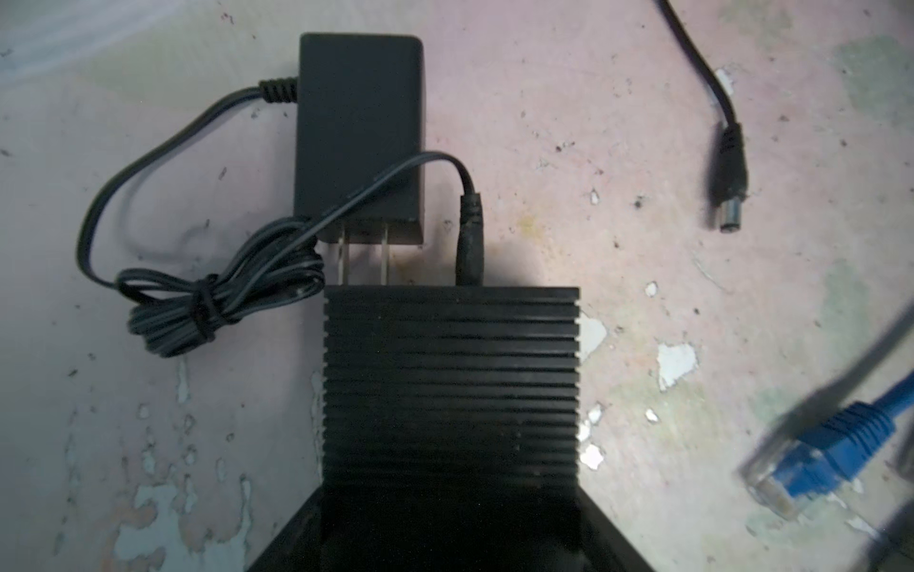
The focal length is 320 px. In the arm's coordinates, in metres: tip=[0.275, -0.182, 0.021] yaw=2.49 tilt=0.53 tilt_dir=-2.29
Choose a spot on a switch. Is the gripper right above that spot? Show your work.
Switch: at (450, 386)
Going straight down, the gripper lands at: (441, 499)
Error right in the image ≈ 0.001 m
Error up in the image ≈ 0.033 m
Image right, in the arm's axes = (cos(yaw), sin(yaw)) = (cos(2.49), sin(2.49)) = (-0.795, 0.606)
Image up, in the arm's axes = (-sin(yaw), cos(yaw)) = (-0.606, -0.795)
Move = error right × image right + error up × image up = 0.001 × (-0.795, 0.606) + 0.033 × (-0.606, -0.795) = (-0.021, -0.026) m
Target = tip + move = (0.275, -0.182) + (-0.021, -0.026) = (0.254, -0.208) m
Length of the move = √((-0.021)² + (-0.026)²) = 0.033 m
Lined up (within 0.02 m)? 0.033 ≥ 0.02, so no
